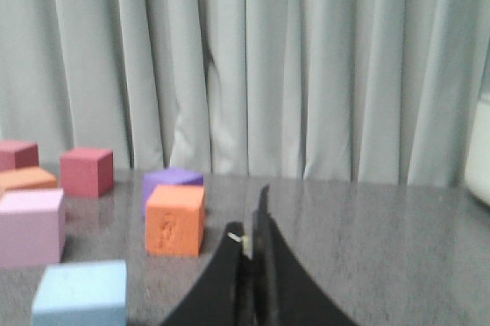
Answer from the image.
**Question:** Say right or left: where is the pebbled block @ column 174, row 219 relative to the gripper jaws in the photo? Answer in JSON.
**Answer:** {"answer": "left"}

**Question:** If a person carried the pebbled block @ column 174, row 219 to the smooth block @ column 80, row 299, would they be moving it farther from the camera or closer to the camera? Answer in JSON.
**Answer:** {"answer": "closer"}

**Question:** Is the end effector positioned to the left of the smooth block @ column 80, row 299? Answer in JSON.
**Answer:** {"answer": false}

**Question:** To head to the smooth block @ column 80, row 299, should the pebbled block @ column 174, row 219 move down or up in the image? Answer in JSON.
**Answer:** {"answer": "down"}

